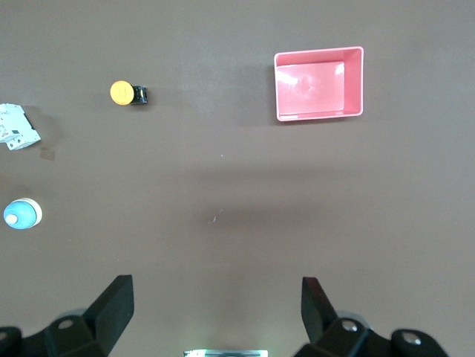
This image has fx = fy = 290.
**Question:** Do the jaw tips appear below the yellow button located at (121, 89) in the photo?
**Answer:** yes

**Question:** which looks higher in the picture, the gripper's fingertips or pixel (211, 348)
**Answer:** the gripper's fingertips

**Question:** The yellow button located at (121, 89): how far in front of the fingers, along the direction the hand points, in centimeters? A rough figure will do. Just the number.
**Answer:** 33

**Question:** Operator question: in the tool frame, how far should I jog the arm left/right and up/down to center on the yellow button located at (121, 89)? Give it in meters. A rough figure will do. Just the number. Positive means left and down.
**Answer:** (0.18, -0.17)

